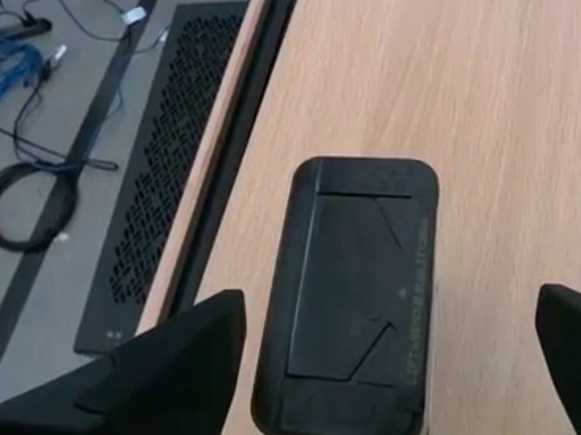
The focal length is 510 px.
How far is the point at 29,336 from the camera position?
1.354 metres

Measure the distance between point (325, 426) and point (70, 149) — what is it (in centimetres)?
163.8

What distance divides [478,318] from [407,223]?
0.277 ft

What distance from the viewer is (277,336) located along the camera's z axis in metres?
0.094

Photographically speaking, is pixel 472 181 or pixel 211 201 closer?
pixel 472 181

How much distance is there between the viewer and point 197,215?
0.380 metres

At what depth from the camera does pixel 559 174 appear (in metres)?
0.176

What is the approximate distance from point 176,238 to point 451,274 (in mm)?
248

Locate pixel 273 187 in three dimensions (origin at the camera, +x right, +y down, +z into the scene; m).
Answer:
(-0.006, -0.012, 0.204)

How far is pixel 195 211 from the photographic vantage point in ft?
1.245

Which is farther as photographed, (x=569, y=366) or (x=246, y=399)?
(x=246, y=399)

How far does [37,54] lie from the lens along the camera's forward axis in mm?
1777

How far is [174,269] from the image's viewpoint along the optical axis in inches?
14.36

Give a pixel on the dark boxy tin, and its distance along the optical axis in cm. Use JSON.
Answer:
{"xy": [349, 296], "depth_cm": 9.3}

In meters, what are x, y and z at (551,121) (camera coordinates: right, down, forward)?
(0.100, -0.037, 0.186)

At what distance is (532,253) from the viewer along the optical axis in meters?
0.167

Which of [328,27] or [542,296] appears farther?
[328,27]

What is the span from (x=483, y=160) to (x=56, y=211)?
4.878 ft
